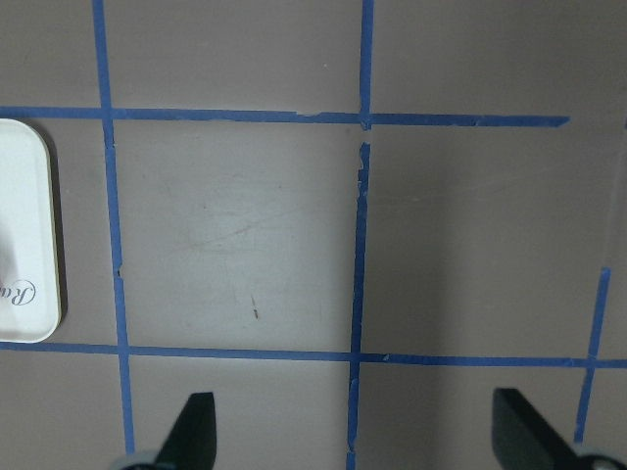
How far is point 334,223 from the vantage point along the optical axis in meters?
0.443

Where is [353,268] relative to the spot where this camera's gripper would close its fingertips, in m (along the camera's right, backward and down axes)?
(0.023, -0.292, -0.024)

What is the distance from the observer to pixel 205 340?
0.473 meters

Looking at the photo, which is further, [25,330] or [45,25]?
[25,330]

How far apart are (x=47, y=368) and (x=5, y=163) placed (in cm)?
21.9

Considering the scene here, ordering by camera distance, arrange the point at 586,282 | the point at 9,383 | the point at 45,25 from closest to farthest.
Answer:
the point at 45,25
the point at 586,282
the point at 9,383

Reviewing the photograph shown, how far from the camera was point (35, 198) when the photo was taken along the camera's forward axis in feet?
1.450

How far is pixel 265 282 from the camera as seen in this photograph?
0.458 m

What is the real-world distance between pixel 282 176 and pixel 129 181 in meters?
0.149

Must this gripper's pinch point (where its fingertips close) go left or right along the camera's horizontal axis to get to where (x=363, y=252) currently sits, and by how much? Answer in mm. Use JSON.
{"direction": "right", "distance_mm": 34}

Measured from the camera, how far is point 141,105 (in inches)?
16.69

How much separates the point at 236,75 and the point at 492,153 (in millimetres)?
248

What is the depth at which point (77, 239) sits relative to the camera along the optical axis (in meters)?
0.453

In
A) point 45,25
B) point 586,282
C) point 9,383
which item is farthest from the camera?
point 9,383

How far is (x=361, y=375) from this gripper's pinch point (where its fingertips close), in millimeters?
331

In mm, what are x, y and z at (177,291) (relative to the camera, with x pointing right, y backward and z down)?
(-143, -462, 58)

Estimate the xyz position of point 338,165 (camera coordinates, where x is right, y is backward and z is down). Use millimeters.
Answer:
(20, -431, -65)

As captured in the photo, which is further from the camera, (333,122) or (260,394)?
(260,394)

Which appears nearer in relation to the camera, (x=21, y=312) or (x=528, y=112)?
(x=528, y=112)

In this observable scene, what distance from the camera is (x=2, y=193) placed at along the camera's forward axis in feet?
1.448

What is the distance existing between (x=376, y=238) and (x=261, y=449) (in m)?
0.269

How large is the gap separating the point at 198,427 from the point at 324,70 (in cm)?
35.4

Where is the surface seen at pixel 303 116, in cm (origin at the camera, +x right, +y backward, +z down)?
(-1.4, -42.2, -11.0)

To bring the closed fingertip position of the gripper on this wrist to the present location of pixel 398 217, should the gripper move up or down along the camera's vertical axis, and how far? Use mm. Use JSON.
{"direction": "up", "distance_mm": 74}

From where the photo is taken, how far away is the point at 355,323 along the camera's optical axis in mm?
465

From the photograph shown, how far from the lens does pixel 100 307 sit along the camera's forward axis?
1.536 feet

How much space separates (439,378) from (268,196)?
260mm
